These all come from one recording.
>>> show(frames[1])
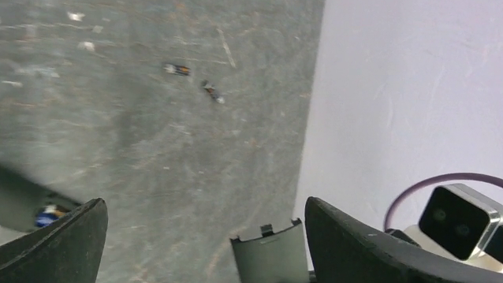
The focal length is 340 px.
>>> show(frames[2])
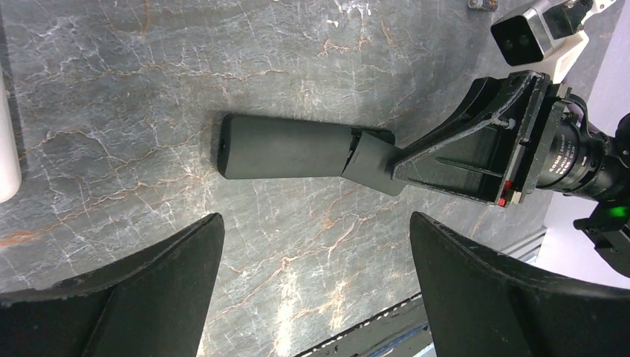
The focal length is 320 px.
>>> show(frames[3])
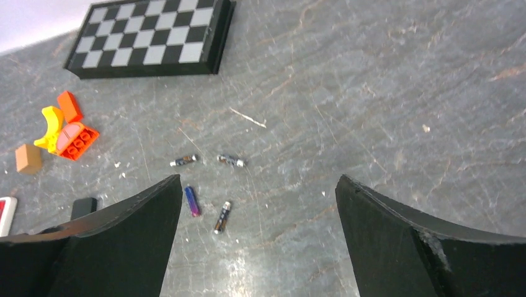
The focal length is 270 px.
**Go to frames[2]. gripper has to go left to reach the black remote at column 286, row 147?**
Yes.

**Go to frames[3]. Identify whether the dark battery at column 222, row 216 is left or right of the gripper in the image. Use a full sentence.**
The dark battery at column 222, row 216 lies to the gripper's left.

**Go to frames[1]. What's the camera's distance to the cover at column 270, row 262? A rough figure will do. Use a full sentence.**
The depth at the cover at column 270, row 262 is 18 cm.

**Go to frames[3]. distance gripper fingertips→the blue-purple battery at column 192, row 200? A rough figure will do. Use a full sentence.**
The straight-line distance between the gripper tips and the blue-purple battery at column 192, row 200 is 24 cm.

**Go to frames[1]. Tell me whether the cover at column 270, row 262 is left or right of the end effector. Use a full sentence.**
The cover at column 270, row 262 is positioned to the gripper's right.

